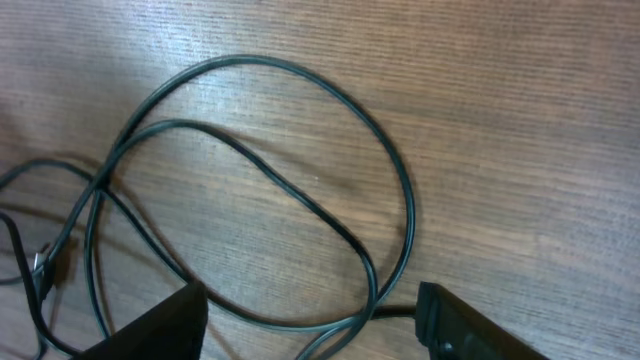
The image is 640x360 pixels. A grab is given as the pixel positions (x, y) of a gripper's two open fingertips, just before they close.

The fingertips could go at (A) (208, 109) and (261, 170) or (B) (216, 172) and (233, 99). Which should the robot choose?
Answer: B

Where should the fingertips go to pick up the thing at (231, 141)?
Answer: [[213, 169], [231, 99]]

